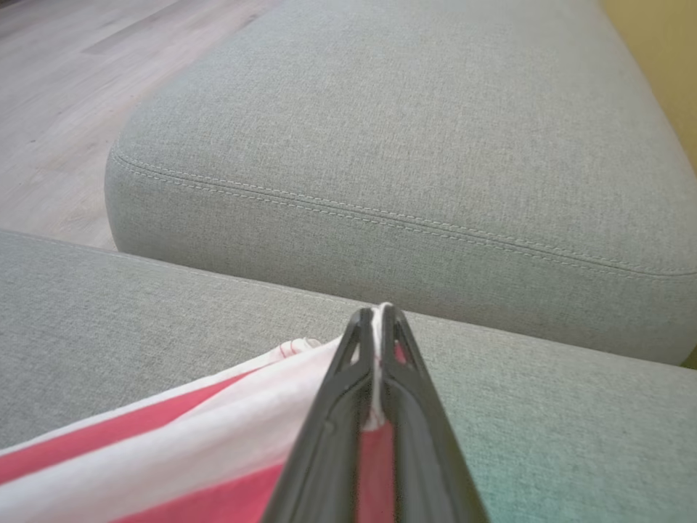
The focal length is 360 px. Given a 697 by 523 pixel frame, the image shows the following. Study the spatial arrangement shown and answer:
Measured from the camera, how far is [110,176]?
1.063 ft

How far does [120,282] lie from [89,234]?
0.65 metres

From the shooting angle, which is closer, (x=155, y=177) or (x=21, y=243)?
(x=21, y=243)

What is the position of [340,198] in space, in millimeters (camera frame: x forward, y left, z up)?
(272, 6, 46)

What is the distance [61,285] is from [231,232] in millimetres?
119

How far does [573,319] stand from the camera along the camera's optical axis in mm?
244

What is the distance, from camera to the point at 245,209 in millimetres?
289

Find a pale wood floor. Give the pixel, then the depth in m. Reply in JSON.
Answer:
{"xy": [18, 95], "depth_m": 1.125}

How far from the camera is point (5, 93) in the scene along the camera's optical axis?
1.14 meters

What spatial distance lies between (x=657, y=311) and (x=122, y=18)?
2028mm

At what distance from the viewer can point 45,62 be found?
1274 millimetres

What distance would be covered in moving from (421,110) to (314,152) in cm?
9.9

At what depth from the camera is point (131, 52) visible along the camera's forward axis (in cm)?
132.2

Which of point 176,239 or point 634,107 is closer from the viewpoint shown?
point 176,239

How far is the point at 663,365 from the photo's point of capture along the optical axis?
6.84 inches

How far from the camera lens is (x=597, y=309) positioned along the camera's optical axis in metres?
0.24

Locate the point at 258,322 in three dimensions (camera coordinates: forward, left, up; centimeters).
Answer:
(18.8, 4.7, -3.2)

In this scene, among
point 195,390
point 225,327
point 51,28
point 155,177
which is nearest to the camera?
point 195,390
